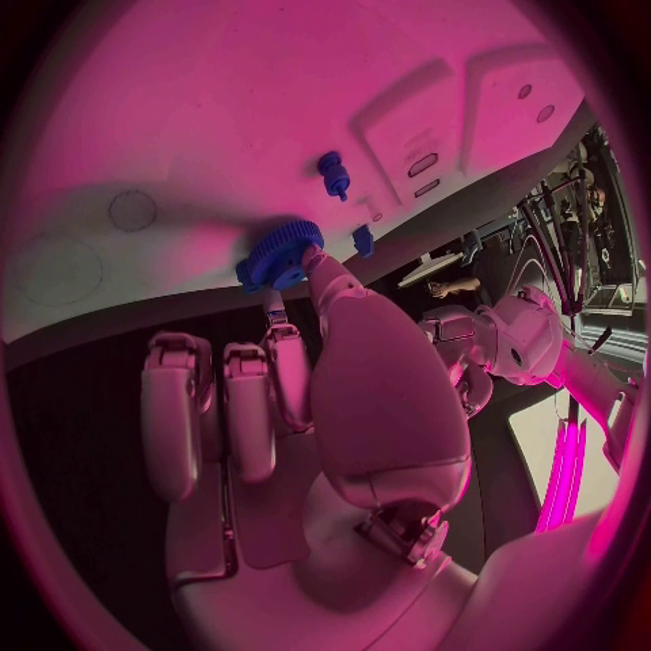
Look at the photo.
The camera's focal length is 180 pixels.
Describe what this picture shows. A fisheye view under pink light shows a robotic hand with its fingertips at a blue toothed wheel by the edge of a pale surface, with smaller blue parts nearby and another robotic hand and cluttered equipment off to the right.
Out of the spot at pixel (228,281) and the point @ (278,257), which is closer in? the point @ (278,257)
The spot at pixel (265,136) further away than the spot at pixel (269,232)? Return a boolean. false
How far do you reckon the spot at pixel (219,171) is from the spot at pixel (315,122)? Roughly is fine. 2 inches
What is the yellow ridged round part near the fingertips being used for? The ridged round part near the fingertips is blue, not yellow, and its use isn't clear from the photo.
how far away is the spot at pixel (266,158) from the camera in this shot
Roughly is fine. 3 inches
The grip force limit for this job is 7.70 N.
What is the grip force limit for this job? 7.70 N
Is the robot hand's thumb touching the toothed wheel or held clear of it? The thumb's tip appears to be touching the toothed wheel.
